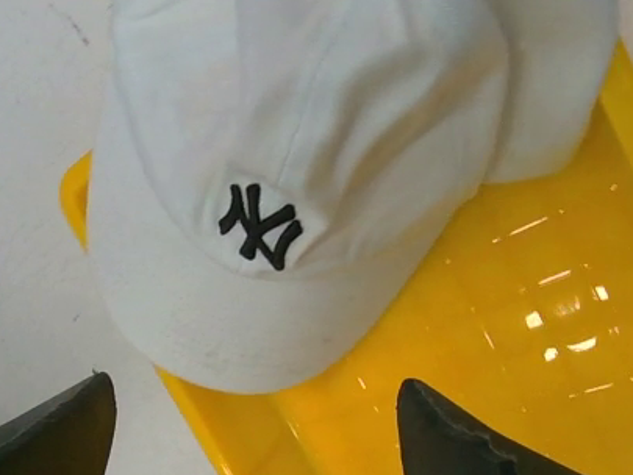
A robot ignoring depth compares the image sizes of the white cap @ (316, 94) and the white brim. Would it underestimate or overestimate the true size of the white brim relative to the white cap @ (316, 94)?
Underestimate
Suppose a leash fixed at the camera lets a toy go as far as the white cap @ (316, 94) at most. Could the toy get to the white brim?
No
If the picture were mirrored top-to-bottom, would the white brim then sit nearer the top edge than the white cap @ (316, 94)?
Yes
